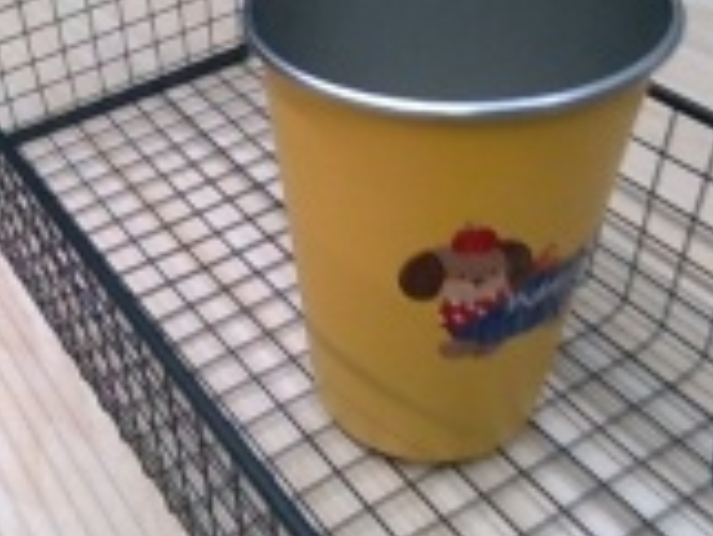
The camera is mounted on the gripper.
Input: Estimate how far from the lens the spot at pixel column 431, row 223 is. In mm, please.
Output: 192 mm
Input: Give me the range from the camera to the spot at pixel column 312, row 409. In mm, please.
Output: 269 mm
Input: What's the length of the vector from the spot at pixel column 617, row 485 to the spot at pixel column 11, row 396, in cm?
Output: 16.3 cm
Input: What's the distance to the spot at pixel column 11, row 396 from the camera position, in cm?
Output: 26.9 cm
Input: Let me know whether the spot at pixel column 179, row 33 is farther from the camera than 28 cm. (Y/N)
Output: Y
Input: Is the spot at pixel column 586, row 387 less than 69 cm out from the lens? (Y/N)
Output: Y
